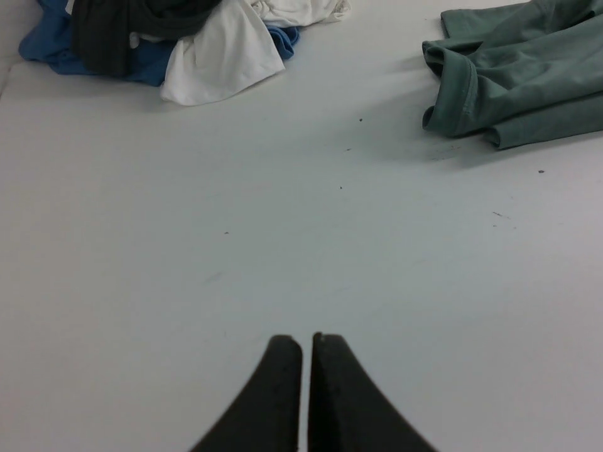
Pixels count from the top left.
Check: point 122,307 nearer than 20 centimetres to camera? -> no
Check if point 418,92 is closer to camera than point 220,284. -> no
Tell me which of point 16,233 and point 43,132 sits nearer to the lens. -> point 16,233
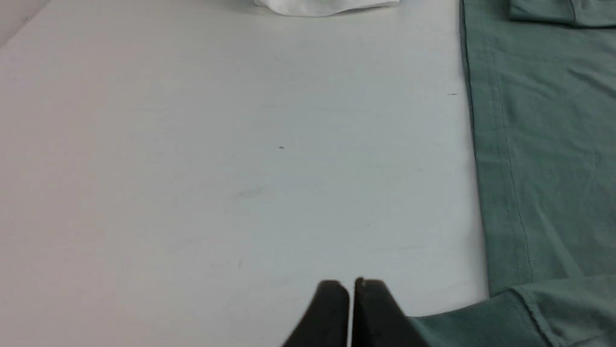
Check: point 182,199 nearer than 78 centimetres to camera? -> yes
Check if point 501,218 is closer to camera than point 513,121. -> yes
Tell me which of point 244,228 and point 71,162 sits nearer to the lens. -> point 244,228
